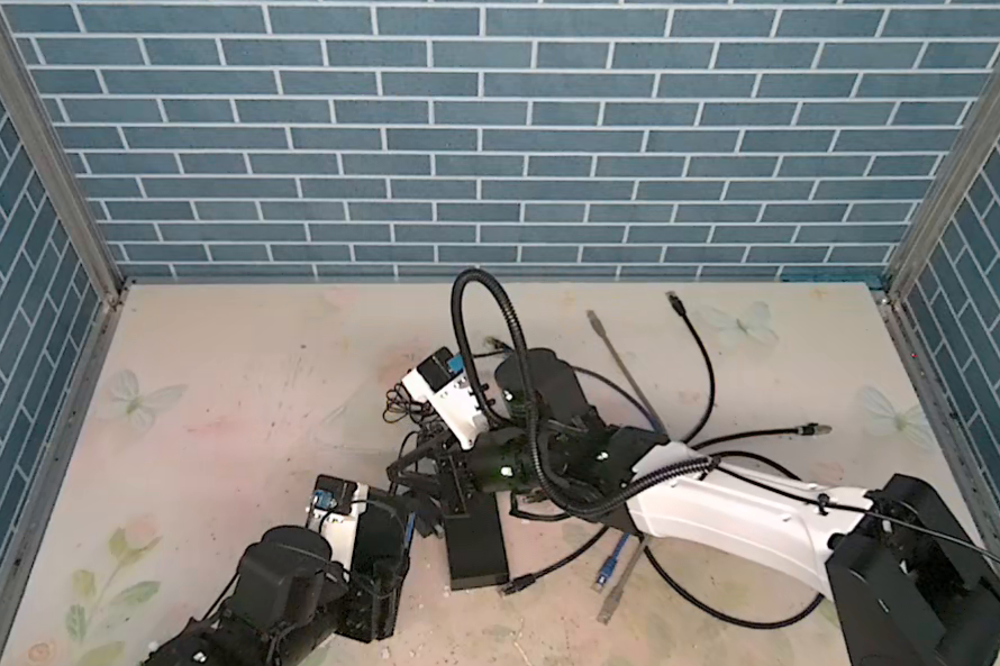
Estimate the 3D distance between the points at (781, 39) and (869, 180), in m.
0.276
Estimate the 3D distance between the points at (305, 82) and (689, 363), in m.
0.632
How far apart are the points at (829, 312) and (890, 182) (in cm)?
20.2
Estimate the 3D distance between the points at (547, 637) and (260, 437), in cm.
44.1
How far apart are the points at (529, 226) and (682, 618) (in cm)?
58.1
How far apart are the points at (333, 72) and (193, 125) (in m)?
0.203
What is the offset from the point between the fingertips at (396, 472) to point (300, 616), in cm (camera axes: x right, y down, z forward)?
-5.8, 8.7, -18.5
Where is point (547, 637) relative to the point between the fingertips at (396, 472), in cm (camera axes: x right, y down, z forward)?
15.9, 18.8, 6.1
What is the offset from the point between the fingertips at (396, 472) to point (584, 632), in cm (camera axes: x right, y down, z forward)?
20.0, 18.5, 6.7
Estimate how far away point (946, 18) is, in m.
0.966
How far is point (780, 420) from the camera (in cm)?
109.4
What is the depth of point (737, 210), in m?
1.178
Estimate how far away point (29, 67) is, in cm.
100.6
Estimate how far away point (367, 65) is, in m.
1.005
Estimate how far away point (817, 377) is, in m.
1.138
